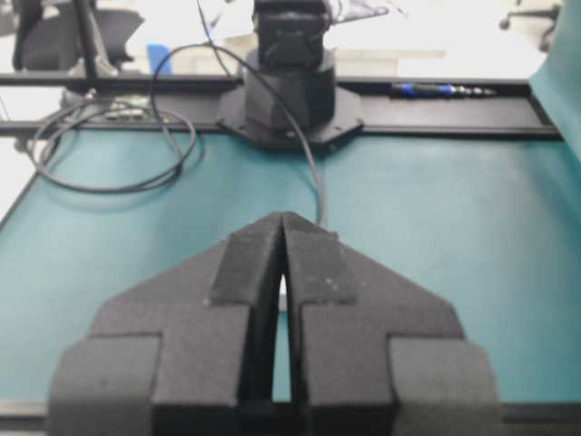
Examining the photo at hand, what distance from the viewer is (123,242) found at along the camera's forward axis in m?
0.60

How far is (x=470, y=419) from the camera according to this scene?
76 mm

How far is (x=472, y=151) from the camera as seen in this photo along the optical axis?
2.569ft

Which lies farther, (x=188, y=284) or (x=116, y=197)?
(x=116, y=197)

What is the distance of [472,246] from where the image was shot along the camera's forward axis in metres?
0.60

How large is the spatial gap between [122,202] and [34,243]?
108 millimetres

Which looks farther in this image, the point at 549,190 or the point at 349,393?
the point at 549,190

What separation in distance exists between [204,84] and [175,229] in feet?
1.26

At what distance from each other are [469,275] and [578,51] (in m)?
0.31

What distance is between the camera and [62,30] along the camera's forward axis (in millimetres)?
1718

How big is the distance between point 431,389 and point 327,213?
1.885 feet

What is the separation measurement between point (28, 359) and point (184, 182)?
11.83 inches

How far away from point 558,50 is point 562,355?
1.340ft

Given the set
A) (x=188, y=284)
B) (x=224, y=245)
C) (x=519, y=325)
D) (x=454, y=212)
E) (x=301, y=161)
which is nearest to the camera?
(x=188, y=284)

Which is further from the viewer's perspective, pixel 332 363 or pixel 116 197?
pixel 116 197

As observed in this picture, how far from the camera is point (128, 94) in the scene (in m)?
0.92

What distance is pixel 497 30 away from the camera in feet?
10.49

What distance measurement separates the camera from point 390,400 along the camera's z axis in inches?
3.05

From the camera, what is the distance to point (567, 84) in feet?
2.30

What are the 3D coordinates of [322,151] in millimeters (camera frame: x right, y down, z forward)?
(46, -98, 767)

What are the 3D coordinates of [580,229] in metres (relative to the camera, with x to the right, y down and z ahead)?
(0.316, 0.003, 0.635)

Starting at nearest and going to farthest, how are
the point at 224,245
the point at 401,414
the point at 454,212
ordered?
the point at 401,414
the point at 224,245
the point at 454,212

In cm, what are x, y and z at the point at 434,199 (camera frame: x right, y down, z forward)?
(17.0, -3.1, 68.0)
